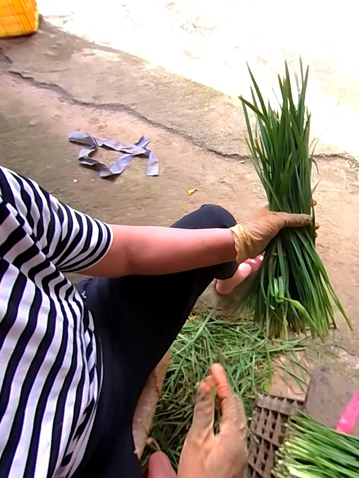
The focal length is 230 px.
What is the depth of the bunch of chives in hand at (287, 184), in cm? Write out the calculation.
Endpoints: (247, 63), (292, 332)
Actual span ≈ 42.3 cm
Apparent span = √((292 − 247)² + (332 − 63)²) = 273 px
Depth = focal length × actual span ÷ apparent span = 230 × 42.3 ÷ 273 = 35.6 cm
